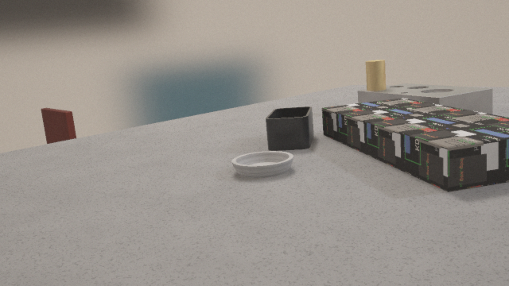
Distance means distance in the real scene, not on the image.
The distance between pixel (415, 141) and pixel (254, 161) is 0.160 m.
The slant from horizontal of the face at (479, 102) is 90 deg.
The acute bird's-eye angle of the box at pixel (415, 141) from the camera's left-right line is 77 deg.
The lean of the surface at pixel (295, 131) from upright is 0 deg.
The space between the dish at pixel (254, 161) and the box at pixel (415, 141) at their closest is 0.078 m.
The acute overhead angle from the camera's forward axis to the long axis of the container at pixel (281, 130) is 11 deg.
